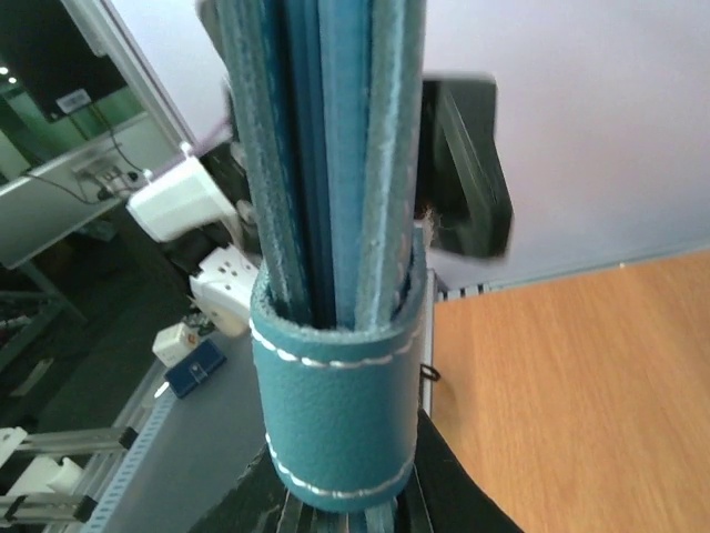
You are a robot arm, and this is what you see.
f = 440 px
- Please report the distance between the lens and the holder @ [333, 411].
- Approximately 5.4 cm.
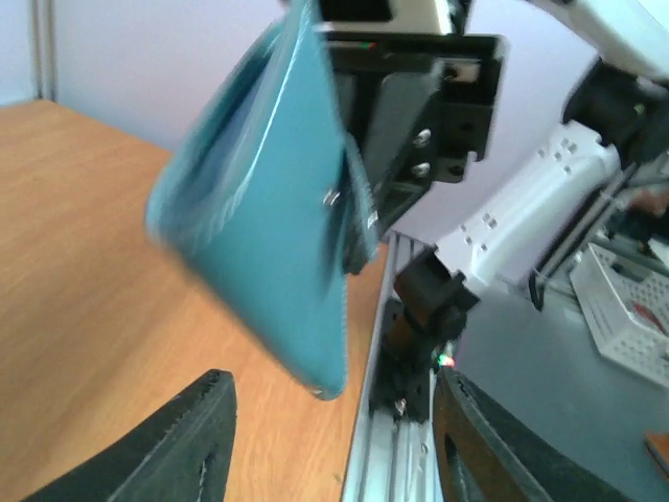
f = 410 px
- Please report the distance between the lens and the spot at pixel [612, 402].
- Approximately 60.2 cm.
